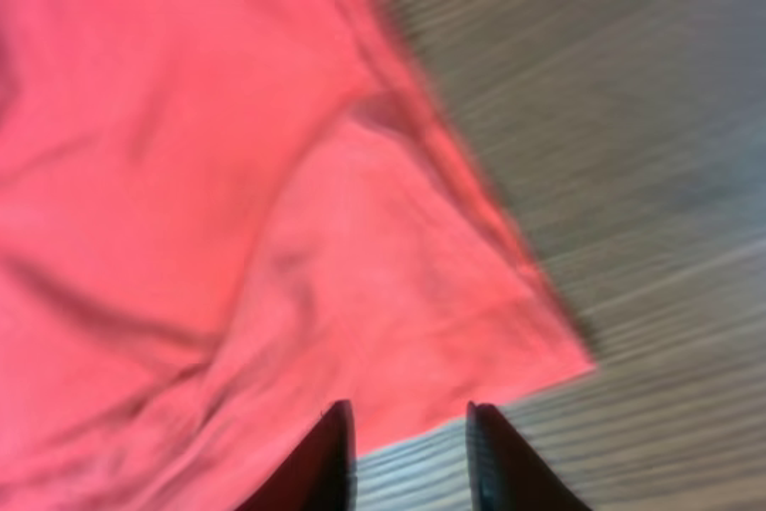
[INFO] left or right from the gripper to the red fabric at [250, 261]: Left.
[INFO] the red fabric offset from the jaw tips along pointing direction: 12 centimeters.
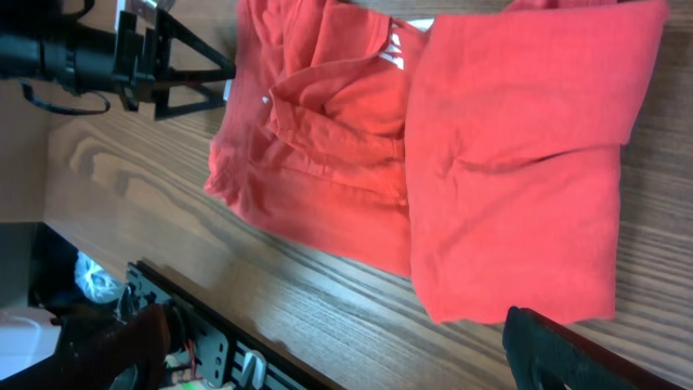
[INFO] left or right from the gripper to the red fabric at [511, 88]: Right.
[INFO] the red fabric at [511, 88] offset from the jaw tips along pointing direction: 16 centimeters.
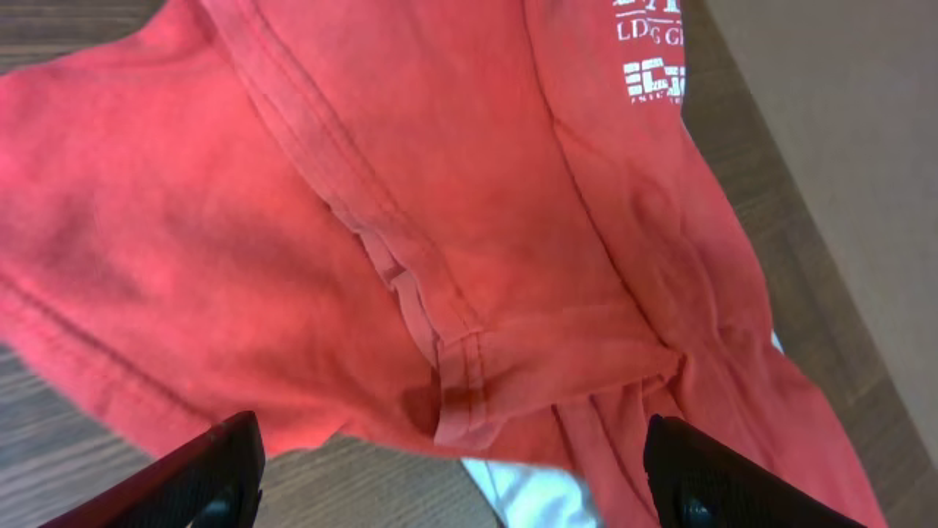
[INFO] left or right from the gripper to the red fabric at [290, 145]: Left.
[INFO] the red fabric offset from the jaw tips along pointing direction: 9 centimeters.
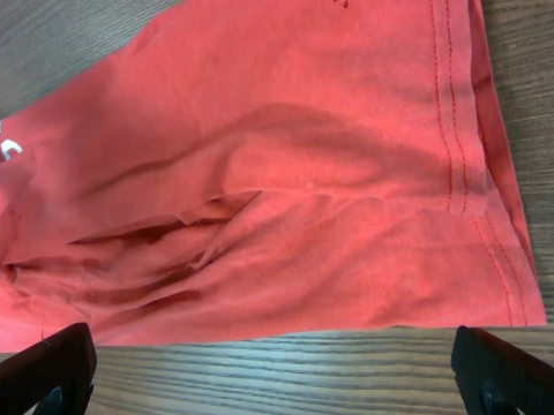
[INFO] left or right from the gripper to the red fabric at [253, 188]: Left.
[INFO] the red fabric offset from the jaw tips along pointing direction: 14 centimeters.
